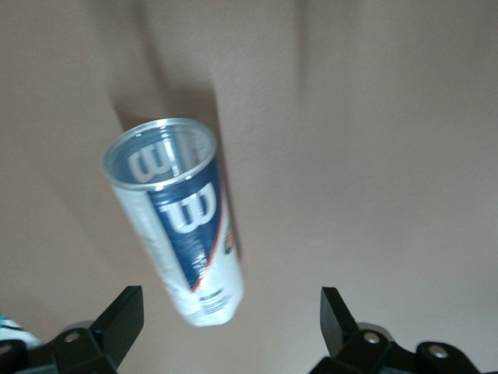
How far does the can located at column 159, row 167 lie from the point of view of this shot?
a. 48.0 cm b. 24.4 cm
b
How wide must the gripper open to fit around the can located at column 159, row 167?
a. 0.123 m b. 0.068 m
b
